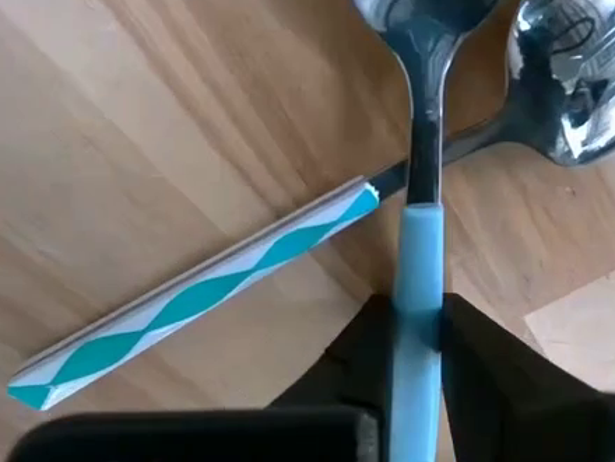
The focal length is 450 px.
<question>Edge to edge, how wide is the teal-and-white patterned handle at (x=196, y=314)?</question>
<answer>0.4 in</answer>
<question>The light-blue-handled spoon vs the teal-and-white patterned handle at (x=196, y=314), which is nearer the lens?
a: the light-blue-handled spoon
b: the teal-and-white patterned handle</question>
<answer>a: the light-blue-handled spoon</answer>
